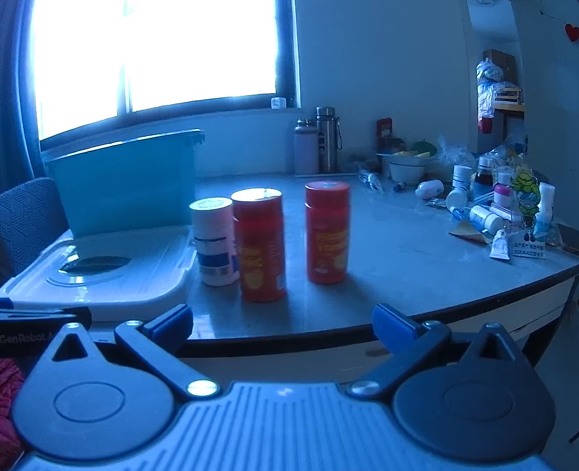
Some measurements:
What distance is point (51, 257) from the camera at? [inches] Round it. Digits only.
14
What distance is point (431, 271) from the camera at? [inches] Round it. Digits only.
13
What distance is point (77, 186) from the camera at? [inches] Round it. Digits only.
16
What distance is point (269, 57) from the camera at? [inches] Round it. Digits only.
42
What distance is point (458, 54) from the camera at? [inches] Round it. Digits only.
39
